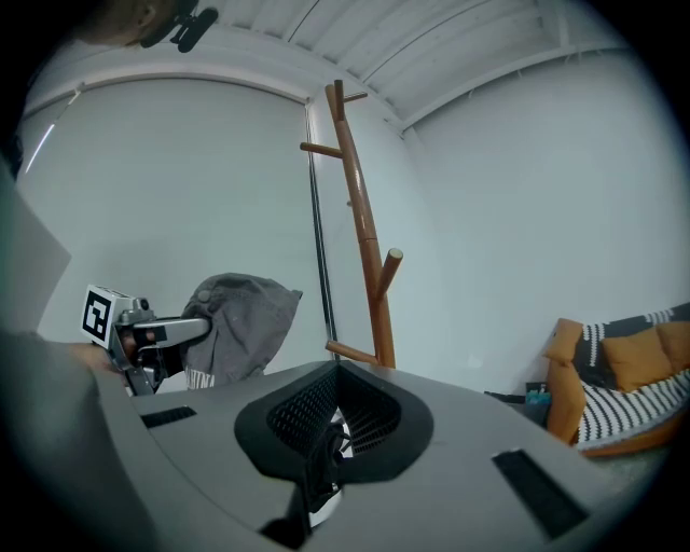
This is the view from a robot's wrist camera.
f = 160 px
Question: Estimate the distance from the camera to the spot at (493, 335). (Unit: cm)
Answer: about 92.2 cm

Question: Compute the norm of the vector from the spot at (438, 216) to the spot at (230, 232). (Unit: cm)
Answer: about 140.3 cm

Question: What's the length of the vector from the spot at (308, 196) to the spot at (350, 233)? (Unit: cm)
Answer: about 35.2 cm

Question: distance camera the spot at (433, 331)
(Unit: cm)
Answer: about 92.8 cm

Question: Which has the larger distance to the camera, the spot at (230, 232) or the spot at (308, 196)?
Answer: the spot at (308, 196)

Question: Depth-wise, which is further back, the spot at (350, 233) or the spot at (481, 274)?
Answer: the spot at (481, 274)

